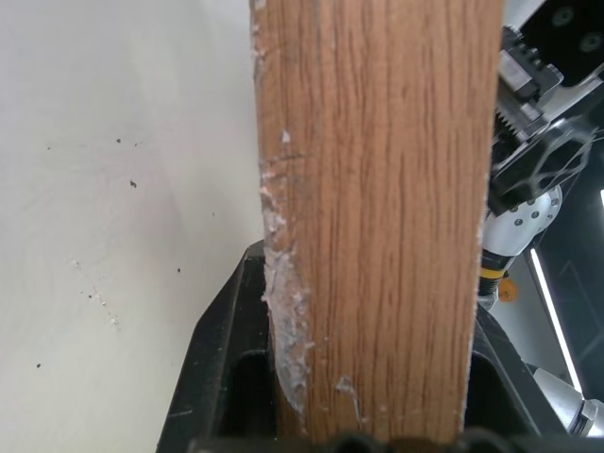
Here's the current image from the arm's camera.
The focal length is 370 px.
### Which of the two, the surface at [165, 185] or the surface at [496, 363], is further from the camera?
The surface at [165, 185].

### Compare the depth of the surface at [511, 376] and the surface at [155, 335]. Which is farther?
The surface at [155, 335].

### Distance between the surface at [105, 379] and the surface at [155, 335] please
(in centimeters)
3.0 centimeters.

